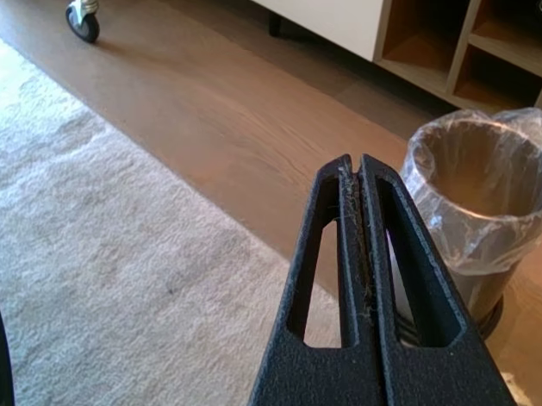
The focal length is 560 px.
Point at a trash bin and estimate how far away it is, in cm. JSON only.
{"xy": [492, 165], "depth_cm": 83.1}
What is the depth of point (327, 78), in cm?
138.9
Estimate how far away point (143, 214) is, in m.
1.05
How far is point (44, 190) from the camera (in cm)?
107.6
